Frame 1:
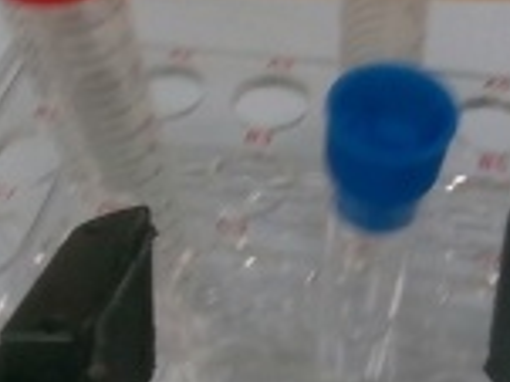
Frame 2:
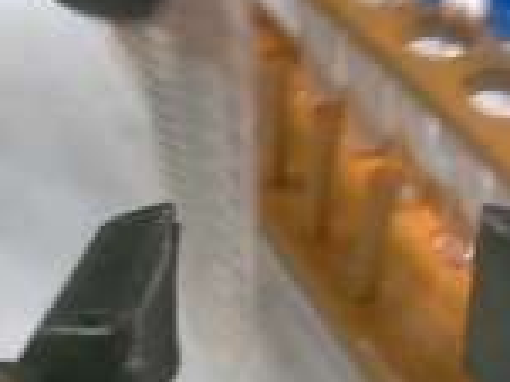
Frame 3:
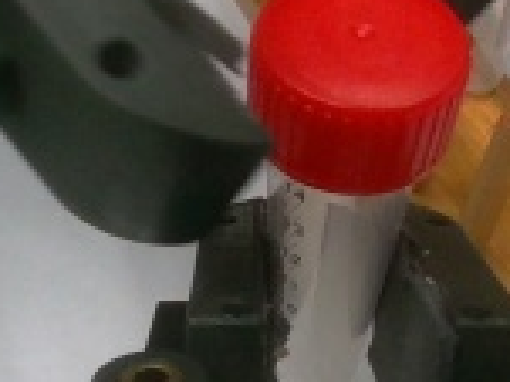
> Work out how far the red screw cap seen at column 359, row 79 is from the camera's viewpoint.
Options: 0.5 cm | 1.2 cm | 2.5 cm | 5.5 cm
5.5 cm
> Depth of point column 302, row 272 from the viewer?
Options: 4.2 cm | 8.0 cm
8.0 cm
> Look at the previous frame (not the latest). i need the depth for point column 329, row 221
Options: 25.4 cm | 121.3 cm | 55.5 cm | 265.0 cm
25.4 cm
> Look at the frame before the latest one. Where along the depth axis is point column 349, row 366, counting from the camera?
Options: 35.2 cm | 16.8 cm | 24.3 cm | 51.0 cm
24.3 cm
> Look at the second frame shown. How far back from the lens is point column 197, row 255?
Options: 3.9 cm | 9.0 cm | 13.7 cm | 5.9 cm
13.7 cm
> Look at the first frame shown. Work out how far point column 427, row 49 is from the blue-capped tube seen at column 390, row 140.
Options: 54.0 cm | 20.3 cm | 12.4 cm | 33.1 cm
20.3 cm
